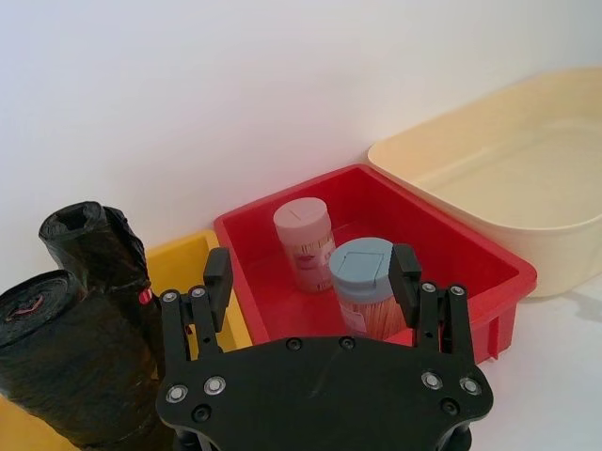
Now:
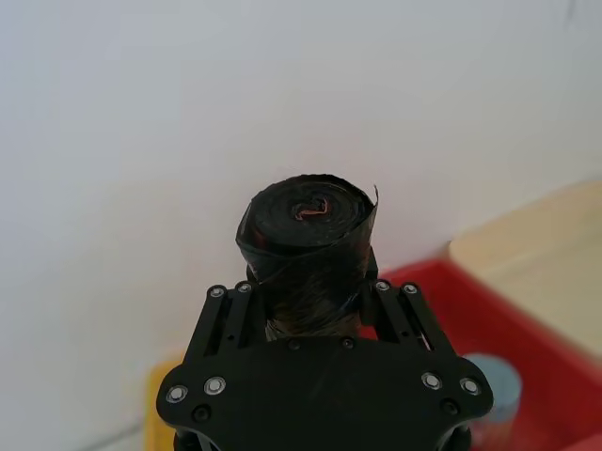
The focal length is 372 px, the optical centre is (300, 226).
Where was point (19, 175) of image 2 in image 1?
out of view
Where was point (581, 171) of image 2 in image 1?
[521, 71]
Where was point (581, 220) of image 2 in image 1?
[525, 127]
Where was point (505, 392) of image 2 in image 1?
[381, 264]
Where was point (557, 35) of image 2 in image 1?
out of view
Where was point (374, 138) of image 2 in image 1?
[262, 23]
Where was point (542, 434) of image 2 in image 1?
hidden
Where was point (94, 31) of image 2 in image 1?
out of view
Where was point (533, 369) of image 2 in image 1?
[437, 256]
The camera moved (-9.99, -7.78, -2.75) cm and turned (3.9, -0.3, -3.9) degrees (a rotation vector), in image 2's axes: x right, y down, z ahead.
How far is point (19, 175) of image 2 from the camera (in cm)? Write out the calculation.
In image 1: out of view, so can't triangulate
Depth ≈ 26.2 cm
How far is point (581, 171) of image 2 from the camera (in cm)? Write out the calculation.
In image 1: (521, 71)
Lens distortion: small
Corrected for the turn = (521, 71) rotated by (-3.9, 0.3, 3.9) degrees = (527, 114)
Disparity in y = 114 − 171 = -57 px
Pixels from centre = 114 − 226 = -112 px
Depth = (focal length × move down − pixels from centre × move ahead) / disparity = (372 × (-7.78) − (-112) × (-2.75)) / (-57) = (-2894.16 − 308) / (-57) = -3202.16 / (-57) = 56.2 cm
